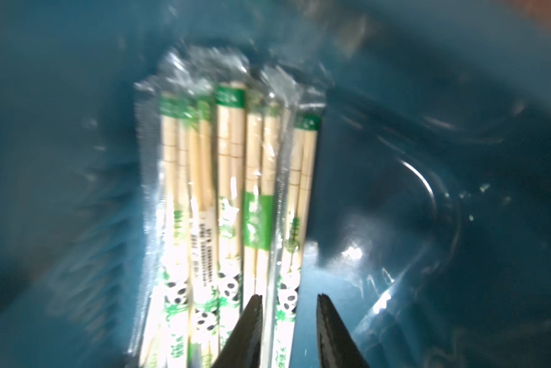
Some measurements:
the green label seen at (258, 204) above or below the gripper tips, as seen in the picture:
above
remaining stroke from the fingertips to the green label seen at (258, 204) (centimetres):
1.4
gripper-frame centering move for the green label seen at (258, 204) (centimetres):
left by 1.3, up by 4.0
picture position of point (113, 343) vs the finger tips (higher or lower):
lower
